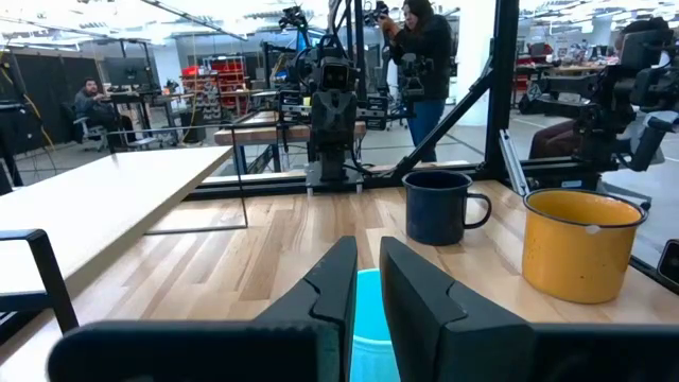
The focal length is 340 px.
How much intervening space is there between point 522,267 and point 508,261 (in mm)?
34

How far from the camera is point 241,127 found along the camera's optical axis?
5.893ft

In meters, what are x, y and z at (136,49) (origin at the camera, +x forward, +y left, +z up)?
(3.976, 2.399, 1.695)

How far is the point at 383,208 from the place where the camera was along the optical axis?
0.661m

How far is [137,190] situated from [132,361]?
383mm

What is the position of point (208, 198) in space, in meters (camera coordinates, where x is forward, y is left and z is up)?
(0.776, 0.301, -0.010)

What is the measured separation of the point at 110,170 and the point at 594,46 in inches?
196.81

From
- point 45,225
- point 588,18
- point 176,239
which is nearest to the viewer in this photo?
point 45,225

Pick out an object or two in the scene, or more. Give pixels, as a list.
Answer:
- turquoise mug (370,319)

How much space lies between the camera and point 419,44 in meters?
1.953

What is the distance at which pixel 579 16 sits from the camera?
388.1 centimetres

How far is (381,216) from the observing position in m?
0.622

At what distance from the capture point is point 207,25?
3.994 meters

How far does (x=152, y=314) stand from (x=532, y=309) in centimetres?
42.4

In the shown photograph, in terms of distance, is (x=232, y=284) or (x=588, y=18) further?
(x=588, y=18)

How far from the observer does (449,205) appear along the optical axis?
0.484m

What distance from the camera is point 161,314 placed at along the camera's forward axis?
1.291 feet

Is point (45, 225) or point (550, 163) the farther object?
point (550, 163)
